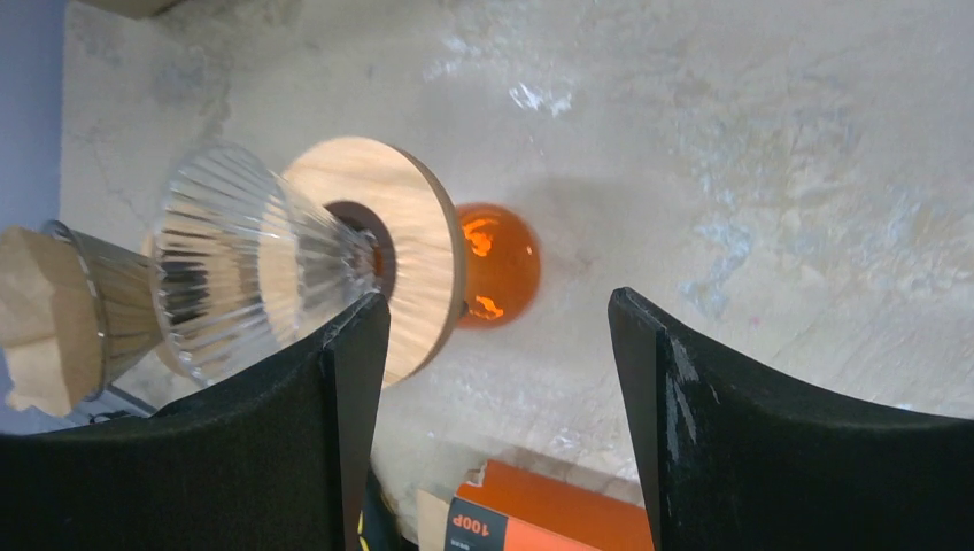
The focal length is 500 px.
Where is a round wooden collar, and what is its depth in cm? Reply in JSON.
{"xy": [363, 178], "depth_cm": 22.7}
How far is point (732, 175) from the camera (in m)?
0.289
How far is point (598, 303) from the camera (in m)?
0.328
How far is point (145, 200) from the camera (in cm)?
53.9
